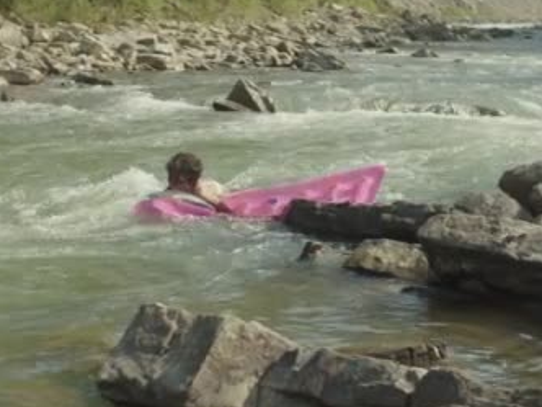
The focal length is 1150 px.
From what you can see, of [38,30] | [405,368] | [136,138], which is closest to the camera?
[405,368]

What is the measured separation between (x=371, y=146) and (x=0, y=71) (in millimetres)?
8818

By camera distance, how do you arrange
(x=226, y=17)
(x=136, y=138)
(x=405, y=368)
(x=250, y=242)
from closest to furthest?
(x=405, y=368), (x=250, y=242), (x=136, y=138), (x=226, y=17)

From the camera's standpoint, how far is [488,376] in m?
5.04

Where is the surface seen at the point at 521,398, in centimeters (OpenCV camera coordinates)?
(87, 67, 403)

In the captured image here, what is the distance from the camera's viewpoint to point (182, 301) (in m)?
6.36

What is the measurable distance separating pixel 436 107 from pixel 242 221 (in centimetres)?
736

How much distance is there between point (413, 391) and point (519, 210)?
12.6ft

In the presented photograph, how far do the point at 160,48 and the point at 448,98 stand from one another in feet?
27.3

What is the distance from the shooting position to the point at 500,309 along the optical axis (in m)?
6.19

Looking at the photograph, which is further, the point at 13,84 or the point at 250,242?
the point at 13,84

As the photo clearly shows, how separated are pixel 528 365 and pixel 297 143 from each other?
763 centimetres

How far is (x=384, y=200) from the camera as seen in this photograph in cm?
941

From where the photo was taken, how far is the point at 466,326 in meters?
5.89

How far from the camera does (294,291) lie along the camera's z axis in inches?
259

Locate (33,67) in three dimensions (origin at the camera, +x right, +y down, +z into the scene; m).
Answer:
(-4.19, -2.39, 20.01)

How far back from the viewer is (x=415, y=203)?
7.93 meters

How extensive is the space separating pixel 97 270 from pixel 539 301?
267 cm

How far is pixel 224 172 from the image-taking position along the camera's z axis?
36.0 feet

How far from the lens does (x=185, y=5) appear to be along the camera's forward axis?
109ft

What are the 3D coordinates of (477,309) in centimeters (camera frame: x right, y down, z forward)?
(111, 57, 621)

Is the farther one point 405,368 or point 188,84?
point 188,84

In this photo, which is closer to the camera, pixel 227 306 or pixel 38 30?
pixel 227 306
